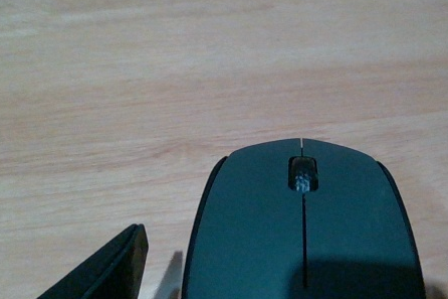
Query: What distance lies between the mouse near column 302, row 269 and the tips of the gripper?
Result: Straight-line range from the fingertips to the mouse near column 302, row 269: 14 mm.
